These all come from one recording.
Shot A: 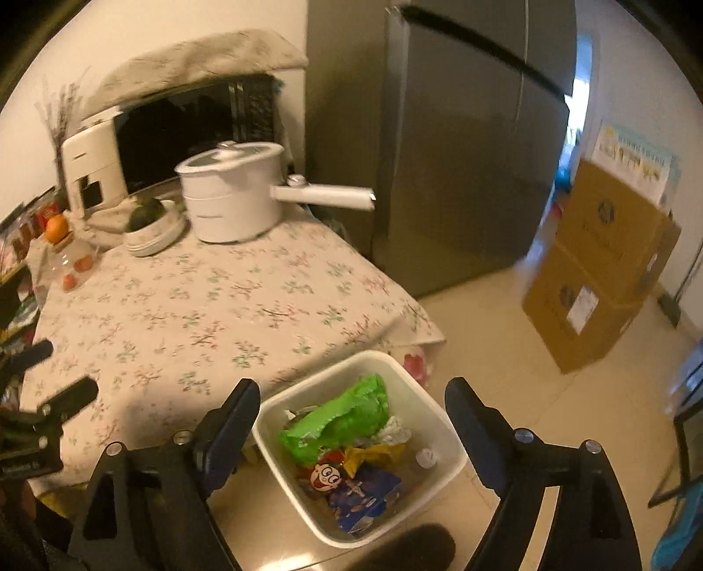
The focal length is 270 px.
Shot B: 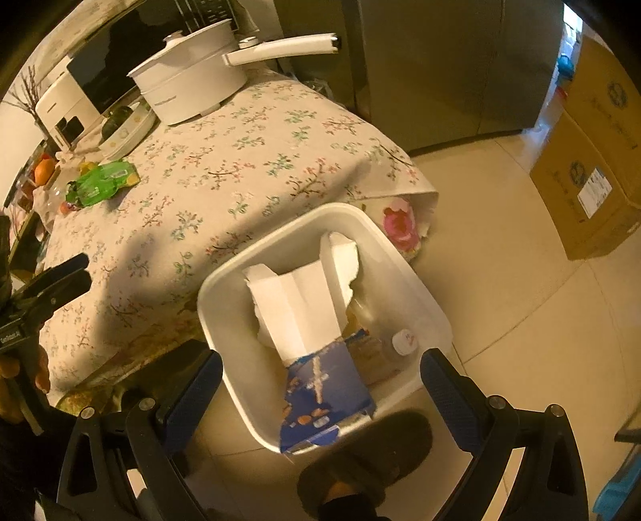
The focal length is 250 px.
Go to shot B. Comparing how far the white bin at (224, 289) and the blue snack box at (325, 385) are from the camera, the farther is the white bin.
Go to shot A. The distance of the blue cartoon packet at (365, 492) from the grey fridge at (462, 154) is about 0.70 metres.
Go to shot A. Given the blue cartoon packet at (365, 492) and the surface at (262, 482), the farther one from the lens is the surface at (262, 482).
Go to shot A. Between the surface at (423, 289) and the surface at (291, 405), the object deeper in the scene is the surface at (423, 289).
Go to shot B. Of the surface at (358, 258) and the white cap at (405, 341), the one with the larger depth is the surface at (358, 258).
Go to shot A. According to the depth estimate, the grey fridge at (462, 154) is 0.54 metres from the camera.
